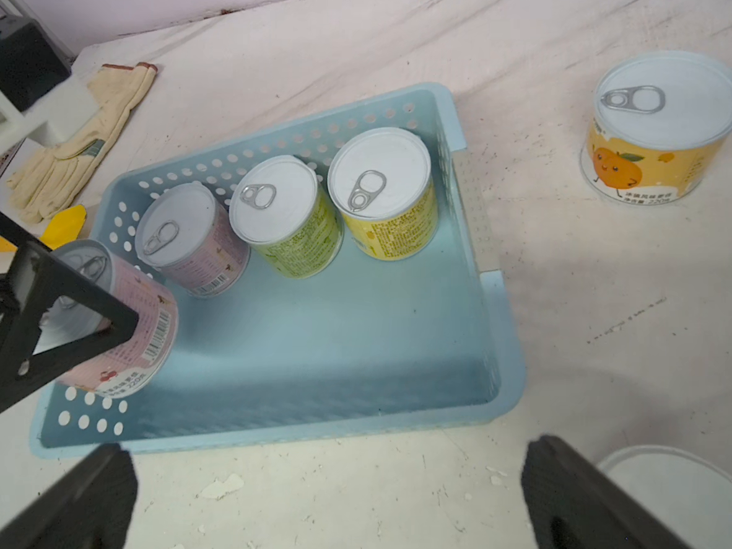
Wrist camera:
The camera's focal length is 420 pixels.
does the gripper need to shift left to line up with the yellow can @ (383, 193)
No.
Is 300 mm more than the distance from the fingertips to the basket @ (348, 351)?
Yes.
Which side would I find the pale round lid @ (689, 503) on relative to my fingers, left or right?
Right.
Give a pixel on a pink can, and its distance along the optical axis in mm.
(152, 310), 257 mm
